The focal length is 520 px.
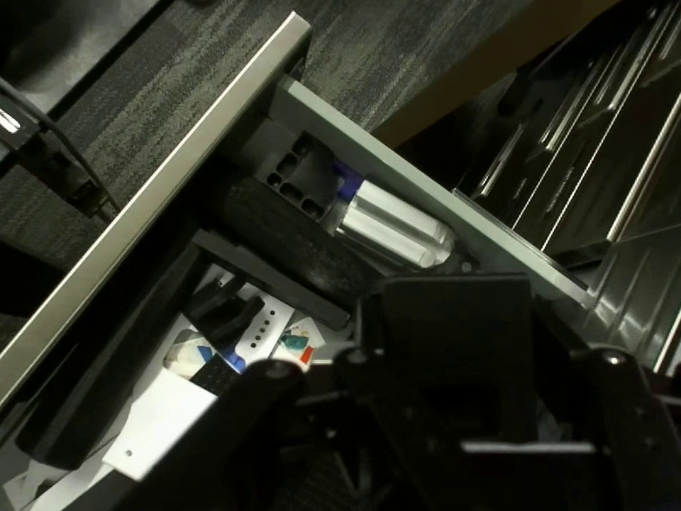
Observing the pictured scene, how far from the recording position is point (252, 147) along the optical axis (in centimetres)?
36.6

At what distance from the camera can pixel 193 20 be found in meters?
1.176

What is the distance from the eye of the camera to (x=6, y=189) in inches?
41.12

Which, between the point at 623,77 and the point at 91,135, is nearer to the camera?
the point at 623,77

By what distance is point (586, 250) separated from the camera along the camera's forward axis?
1.198 feet

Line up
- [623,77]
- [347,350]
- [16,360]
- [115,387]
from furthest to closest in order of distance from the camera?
[623,77] → [115,387] → [16,360] → [347,350]

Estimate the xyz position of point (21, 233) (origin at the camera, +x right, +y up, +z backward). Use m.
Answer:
(-0.621, 0.043, -1.037)

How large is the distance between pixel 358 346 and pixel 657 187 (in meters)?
0.293

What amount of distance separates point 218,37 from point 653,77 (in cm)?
97.8

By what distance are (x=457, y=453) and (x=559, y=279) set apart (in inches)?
11.83

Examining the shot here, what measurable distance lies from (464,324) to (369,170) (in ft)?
0.770

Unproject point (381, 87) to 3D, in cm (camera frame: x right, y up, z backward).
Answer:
(9.3, 37.7, -117.0)

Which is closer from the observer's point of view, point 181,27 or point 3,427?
point 3,427

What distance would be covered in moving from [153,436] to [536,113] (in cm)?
62.6

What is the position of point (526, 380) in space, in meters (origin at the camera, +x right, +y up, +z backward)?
(0.052, -0.035, -0.144)

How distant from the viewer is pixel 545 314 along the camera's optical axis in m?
0.150

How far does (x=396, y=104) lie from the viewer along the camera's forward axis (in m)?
1.169

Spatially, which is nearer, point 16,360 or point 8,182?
point 16,360

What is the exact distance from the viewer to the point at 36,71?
345mm

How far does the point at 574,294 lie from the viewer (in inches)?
13.85

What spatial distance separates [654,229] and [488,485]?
0.956 feet

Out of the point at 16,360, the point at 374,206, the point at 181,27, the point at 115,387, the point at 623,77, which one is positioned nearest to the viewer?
the point at 16,360

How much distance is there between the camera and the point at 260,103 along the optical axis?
0.347m
